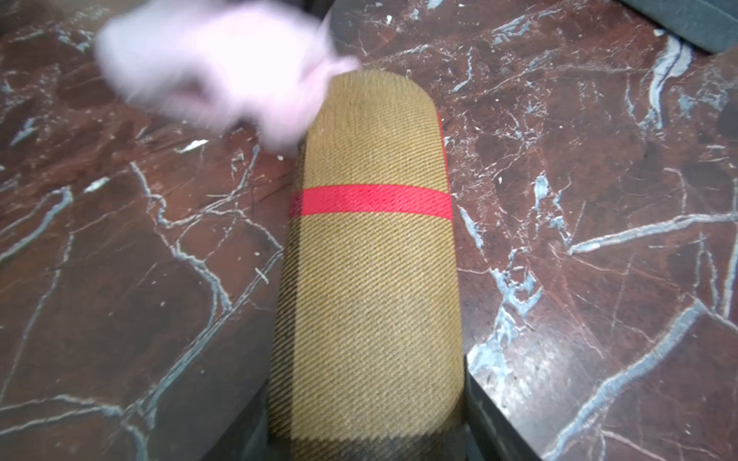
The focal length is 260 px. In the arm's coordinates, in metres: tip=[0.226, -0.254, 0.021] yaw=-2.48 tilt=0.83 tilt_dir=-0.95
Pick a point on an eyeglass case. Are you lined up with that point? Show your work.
Eyeglass case: pixel (371, 279)
Where the gripper would land if lowered straight down: (368, 375)
Offset right in the image ≈ 0.000 m
Offset up in the image ≈ 0.026 m
Image right, in the arm's axes = (cos(yaw), sin(yaw)) = (cos(-2.48), sin(-2.48)) = (-0.789, -0.614)
Image up, in the arm's axes = (-sin(yaw), cos(yaw)) = (0.614, -0.789)
Move = offset right × image right + offset up × image up = 0.000 × (-0.789, -0.614) + 0.026 × (0.614, -0.789) = (0.016, -0.021) m
Target = tip + move = (0.226, -0.254) + (0.016, -0.021) = (0.242, -0.275) m
Length of the move = √(0.016² + (-0.021)²) = 0.026 m
Lined up (within 0.02 m)? 0.026 ≥ 0.02, so no
